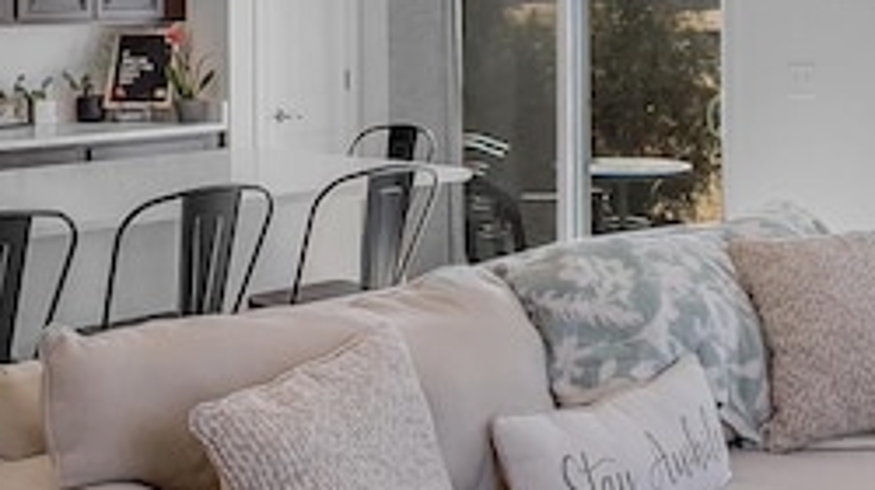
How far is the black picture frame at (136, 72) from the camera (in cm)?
665.6
